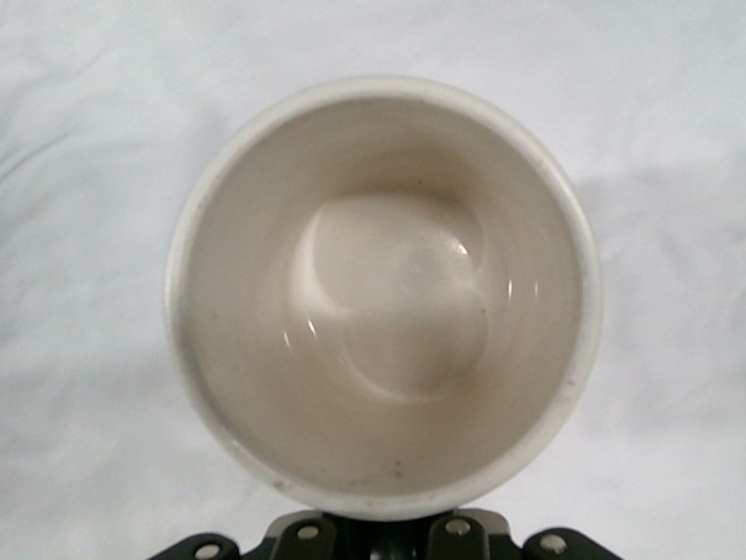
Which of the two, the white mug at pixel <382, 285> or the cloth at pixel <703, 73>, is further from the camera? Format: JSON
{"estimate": "cloth"}
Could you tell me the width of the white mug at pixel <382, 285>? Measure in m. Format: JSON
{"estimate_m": 0.099}
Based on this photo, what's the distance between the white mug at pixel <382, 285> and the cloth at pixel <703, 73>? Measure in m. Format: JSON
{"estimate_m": 0.195}
